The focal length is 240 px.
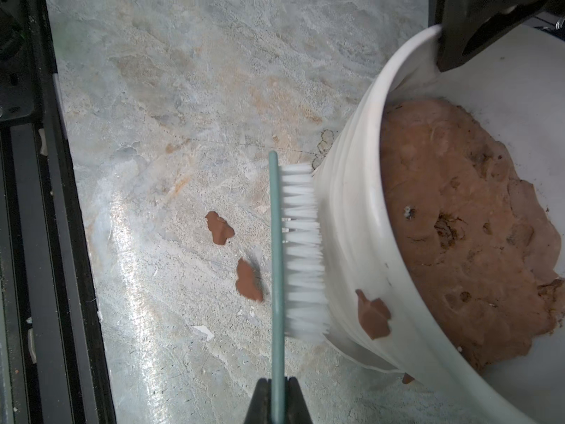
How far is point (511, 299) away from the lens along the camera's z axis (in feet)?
0.460

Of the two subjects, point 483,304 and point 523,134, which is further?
point 523,134

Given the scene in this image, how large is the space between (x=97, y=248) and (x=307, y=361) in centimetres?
22.8

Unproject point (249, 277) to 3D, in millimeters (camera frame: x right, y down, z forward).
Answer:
(-34, 61, 237)

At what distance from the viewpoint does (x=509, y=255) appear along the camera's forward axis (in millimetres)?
146

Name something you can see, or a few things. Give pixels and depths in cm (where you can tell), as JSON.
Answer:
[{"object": "brush", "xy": [301, 249], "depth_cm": 9.6}, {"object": "ceramic pot", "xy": [351, 220]}]

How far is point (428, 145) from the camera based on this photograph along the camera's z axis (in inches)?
5.64

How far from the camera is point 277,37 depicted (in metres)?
0.273

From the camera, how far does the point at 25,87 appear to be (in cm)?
21.5

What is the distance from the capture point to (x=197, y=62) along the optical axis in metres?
0.253

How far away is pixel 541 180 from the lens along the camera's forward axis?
0.564 ft

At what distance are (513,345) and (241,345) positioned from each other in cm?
19.9

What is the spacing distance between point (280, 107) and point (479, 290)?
22.6 cm

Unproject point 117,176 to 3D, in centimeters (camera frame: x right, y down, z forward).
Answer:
(-16.4, -3.3, 22.6)

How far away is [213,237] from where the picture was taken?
0.236m

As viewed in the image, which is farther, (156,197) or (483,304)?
(156,197)

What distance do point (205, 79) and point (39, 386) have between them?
30.6 cm

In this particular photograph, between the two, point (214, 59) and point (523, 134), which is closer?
point (523, 134)
